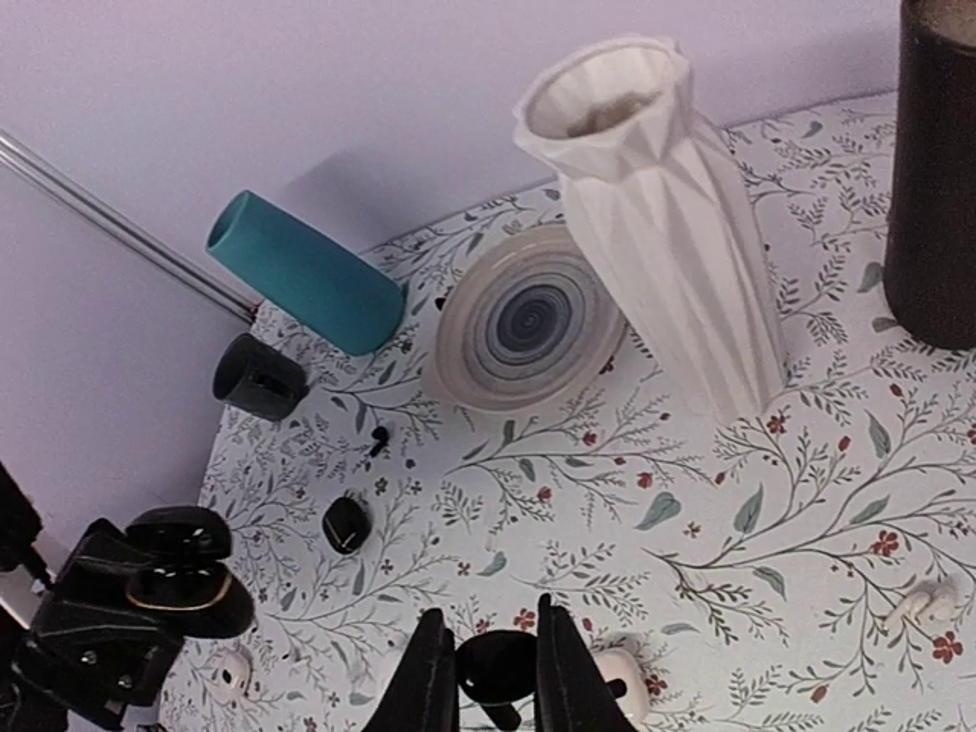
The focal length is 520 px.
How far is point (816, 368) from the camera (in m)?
0.299
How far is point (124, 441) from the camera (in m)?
0.647
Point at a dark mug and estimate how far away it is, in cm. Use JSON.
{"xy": [255, 380], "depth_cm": 56.2}
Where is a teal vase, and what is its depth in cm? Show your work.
Position in the image: (313, 278)
Endpoints: (283, 308), (331, 239)
Size in the image = sqrt((331 - 283)^2 + (308 - 239)^2) = 84 px
Real size: about 8.4 cm
Distance = focal length * real size / size in the image = 520 * 8.4 / 84 = 52.0 cm
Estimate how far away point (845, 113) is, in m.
0.358
